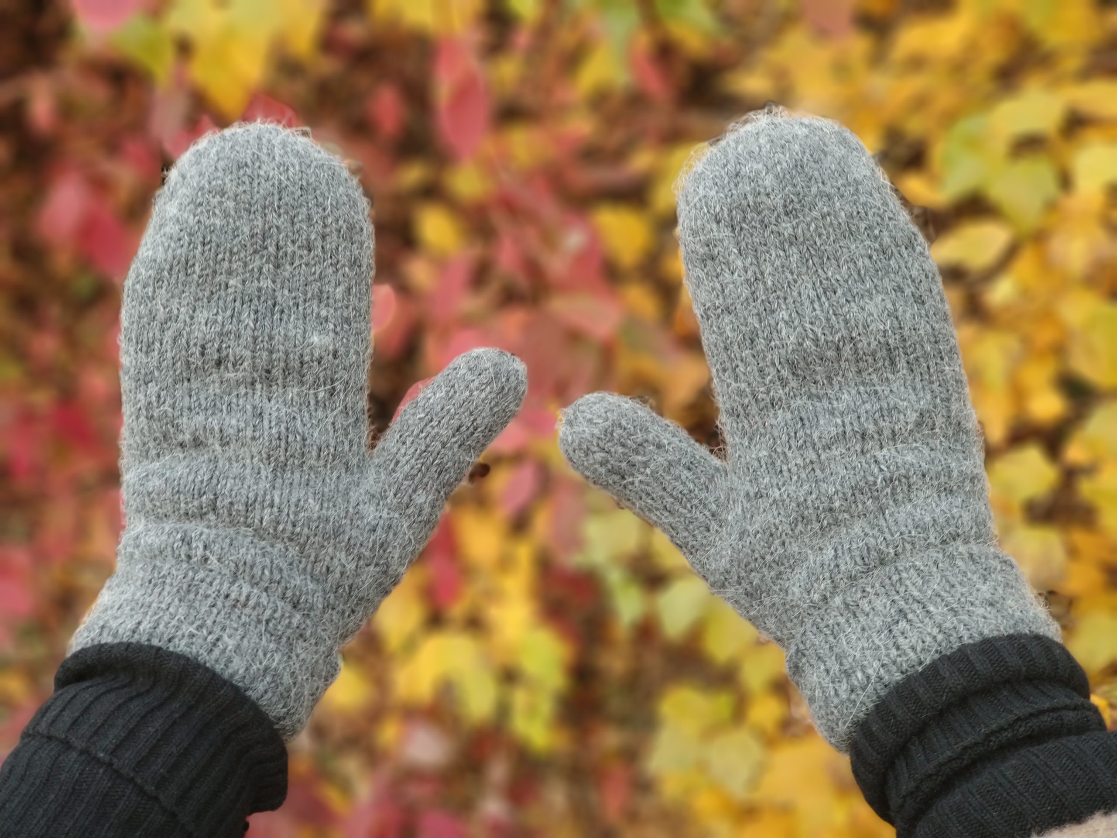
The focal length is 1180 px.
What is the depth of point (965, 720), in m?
0.448
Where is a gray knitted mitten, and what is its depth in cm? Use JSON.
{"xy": [819, 426], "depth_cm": 50.2}
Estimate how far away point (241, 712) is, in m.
0.465
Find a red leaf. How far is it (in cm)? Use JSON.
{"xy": [460, 97], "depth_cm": 64.2}
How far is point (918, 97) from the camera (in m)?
0.738
